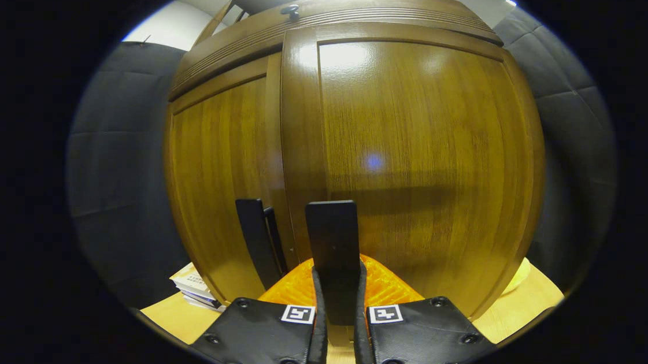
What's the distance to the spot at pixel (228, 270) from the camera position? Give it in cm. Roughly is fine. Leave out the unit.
25
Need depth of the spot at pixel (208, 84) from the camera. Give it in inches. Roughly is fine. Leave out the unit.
8
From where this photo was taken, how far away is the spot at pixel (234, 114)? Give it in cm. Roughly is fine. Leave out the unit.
20
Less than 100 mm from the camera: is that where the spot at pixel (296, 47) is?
No
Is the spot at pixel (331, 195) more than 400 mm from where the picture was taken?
No
